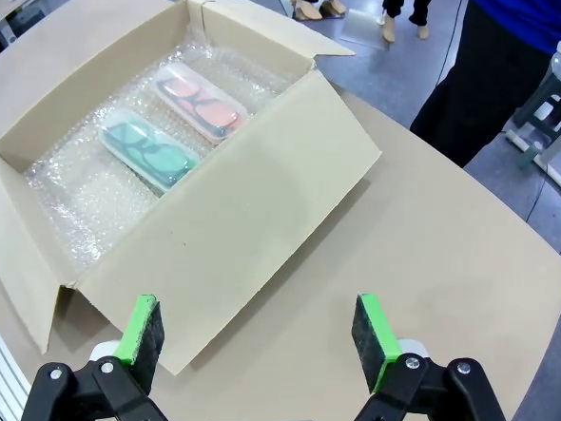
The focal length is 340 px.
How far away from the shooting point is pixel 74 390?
3.06 inches

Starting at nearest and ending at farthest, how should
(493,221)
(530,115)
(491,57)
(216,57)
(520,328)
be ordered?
(520,328) < (493,221) < (216,57) < (491,57) < (530,115)

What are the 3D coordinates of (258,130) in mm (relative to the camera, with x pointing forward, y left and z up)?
(337, 22, 80)

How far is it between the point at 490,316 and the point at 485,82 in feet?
1.814

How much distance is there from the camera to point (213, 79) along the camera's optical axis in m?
0.469

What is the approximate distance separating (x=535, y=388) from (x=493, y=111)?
1.218 m

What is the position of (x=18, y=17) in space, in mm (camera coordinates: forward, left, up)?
(1495, 1702, 1270)

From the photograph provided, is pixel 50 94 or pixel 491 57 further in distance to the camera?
pixel 491 57

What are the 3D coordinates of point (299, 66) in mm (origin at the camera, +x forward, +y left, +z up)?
(394, -24, 176)

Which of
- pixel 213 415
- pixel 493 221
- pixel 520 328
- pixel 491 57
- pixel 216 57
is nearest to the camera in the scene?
pixel 213 415

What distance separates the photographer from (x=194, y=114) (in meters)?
0.424

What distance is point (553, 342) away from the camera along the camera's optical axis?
1.121 metres

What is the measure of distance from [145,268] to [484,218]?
0.412m

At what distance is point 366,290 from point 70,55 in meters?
0.666

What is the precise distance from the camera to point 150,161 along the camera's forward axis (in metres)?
0.397

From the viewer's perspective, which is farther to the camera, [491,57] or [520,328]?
[491,57]

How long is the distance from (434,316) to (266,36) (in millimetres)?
401

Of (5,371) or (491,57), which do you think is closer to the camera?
(5,371)

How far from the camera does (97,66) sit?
39.9 cm

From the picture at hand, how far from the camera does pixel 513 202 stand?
141.8cm

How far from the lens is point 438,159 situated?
439mm

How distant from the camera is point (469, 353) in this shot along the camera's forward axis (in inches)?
13.05

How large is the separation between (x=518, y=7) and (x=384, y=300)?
0.594 meters
